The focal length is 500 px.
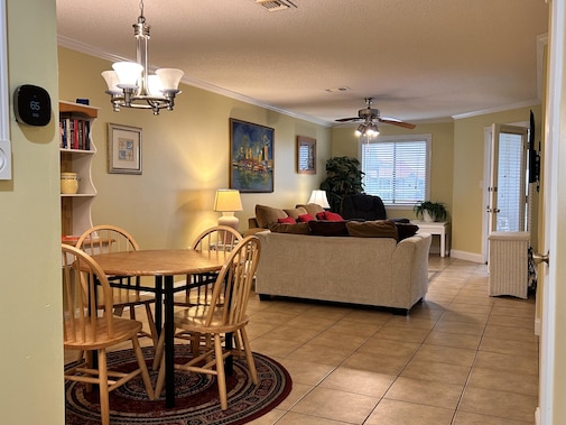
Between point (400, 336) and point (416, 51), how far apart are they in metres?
2.57

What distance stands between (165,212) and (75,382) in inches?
107

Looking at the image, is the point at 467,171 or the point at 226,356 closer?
the point at 226,356

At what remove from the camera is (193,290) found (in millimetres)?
5195

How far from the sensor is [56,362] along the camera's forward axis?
141 centimetres

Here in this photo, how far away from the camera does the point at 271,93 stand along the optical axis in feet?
22.2

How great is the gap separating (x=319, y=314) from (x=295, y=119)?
471 cm

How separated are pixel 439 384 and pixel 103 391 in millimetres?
1933

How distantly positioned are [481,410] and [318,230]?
2580 millimetres

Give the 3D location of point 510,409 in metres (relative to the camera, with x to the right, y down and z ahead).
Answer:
(1.22, 1.05, 2.71)

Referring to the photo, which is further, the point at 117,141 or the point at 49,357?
the point at 117,141

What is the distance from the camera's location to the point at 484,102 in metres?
7.36

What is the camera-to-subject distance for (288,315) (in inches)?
185

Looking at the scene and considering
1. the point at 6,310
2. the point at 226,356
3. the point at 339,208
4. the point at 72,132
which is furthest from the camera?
the point at 339,208

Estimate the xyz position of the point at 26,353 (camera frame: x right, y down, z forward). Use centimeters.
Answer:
(-67, 37, 132)

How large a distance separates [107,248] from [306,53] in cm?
256

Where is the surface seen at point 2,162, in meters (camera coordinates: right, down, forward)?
(-0.68, -0.12, 1.22)

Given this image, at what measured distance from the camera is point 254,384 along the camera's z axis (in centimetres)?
301

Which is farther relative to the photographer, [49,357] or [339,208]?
[339,208]

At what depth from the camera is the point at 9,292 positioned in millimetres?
1273

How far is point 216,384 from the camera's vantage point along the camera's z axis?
10.1 ft

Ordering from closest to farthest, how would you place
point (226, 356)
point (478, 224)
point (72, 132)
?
point (226, 356)
point (72, 132)
point (478, 224)

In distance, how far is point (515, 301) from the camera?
17.5 feet
